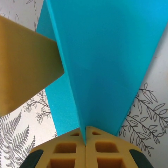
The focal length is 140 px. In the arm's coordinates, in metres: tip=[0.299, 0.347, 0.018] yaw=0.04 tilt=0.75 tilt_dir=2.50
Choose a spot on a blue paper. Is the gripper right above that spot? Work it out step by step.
Blue paper: at (112, 52)
Where the gripper would land: (88, 132)
Gap right in the image ≈ 0.023 m
Gap up in the image ≈ 0.051 m
Image right, in the arm's axes = (cos(yaw), sin(yaw)) = (cos(0.04), sin(0.04)) = (0.999, 0.040)
Image up, in the arm's axes = (-sin(yaw), cos(yaw)) = (-0.040, 0.999)
Move = gap right · image right + gap up · image up = 0.023 · (0.999, 0.040) + 0.051 · (-0.040, 0.999) = (0.021, 0.052) m
New position = tip + move = (0.299, 0.347) + (0.021, 0.052) = (0.320, 0.399) m
Length of the move = √(0.021² + 0.052²) = 0.056 m
Lined up (within 0.02 m)? 0.056 ≥ 0.02, so no
